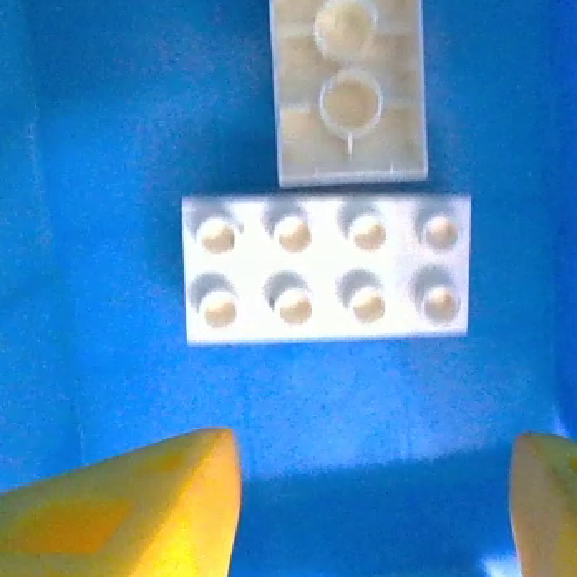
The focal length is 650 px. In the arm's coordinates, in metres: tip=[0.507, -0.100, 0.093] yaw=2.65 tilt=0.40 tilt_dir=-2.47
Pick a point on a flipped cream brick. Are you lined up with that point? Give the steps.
Flipped cream brick: at (345, 20)
Spot straight below the gripper: (327, 334)
Gap right in the picture ≈ 0.002 m
Gap up in the picture ≈ 0.074 m
Picture right, in the arm's axes = (cos(yaw), sin(yaw)) = (cos(2.65), sin(2.65)) = (-0.882, 0.472)
Picture up, in the arm's axes = (-sin(yaw), cos(yaw)) = (-0.472, -0.882)
Move = gap right × picture right + gap up × picture up = 0.002 × (-0.882, 0.472) + 0.074 × (-0.472, -0.882) = (-0.037, -0.064) m
Goal = tip + move = (0.507, -0.100) + (-0.037, -0.064) = (0.470, -0.164) m
Distance to move = √((-0.037)² + (-0.064)²) = 0.074 m
Lined up (within 0.02 m)? 0.074 ≥ 0.02, so no
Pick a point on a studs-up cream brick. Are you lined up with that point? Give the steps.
Studs-up cream brick: at (329, 267)
Spot straight below the gripper: (327, 334)
Gap right in the picture ≈ -0.001 m
Gap up in the picture ≈ 0.020 m
Picture right, in the arm's axes = (cos(yaw), sin(yaw)) = (cos(2.65), sin(2.65)) = (-0.882, 0.472)
Picture up, in the arm's axes = (-sin(yaw), cos(yaw)) = (-0.472, -0.882)
Move = gap right × picture right + gap up × picture up = -0.001 × (-0.882, 0.472) + 0.020 × (-0.472, -0.882) = (-0.009, -0.018) m
Goal = tip + move = (0.507, -0.100) + (-0.009, -0.018) = (0.498, -0.118) m
Distance to move = √((-0.009)² + (-0.018)²) = 0.02012 m
Lined up (within 0.02 m)? 0.02012 ≥ 0.02, so no
